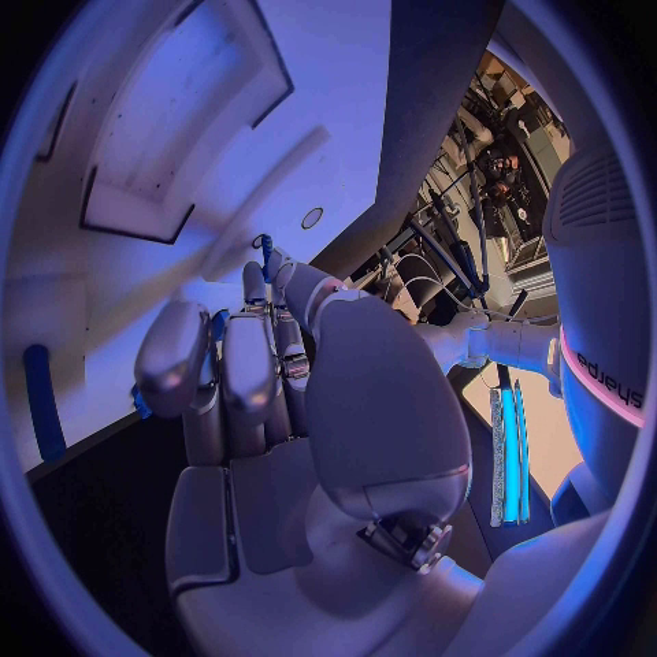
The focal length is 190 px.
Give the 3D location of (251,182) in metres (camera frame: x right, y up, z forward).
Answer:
(-0.040, 0.064, 0.085)

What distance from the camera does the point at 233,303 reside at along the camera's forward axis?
0.576 ft

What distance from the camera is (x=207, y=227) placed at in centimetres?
8.8

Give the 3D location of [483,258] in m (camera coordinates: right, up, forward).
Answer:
(0.598, 0.209, 0.512)

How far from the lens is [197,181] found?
4.9cm

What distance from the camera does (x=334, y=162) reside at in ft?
0.374

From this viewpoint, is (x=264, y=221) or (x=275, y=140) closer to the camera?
(x=275, y=140)

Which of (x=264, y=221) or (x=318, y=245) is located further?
(x=318, y=245)

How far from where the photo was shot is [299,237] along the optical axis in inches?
6.56

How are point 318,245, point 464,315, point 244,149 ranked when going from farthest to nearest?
point 464,315
point 318,245
point 244,149

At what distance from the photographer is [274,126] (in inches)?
2.57

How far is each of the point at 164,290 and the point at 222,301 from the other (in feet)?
0.213

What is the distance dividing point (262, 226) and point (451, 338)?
39.6 centimetres

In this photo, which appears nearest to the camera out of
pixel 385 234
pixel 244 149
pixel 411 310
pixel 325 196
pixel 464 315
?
pixel 244 149

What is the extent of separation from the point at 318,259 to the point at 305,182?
0.174m

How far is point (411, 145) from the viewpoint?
0.521 feet

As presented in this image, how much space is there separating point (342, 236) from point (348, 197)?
3.82 inches

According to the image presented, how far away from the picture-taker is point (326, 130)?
0.280 ft

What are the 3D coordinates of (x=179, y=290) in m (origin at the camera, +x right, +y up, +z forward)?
(-0.102, 0.021, 0.107)

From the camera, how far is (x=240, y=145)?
0.206 ft

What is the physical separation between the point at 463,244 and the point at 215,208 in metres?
0.753

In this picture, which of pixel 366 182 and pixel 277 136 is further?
pixel 366 182

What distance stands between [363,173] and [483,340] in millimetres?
443
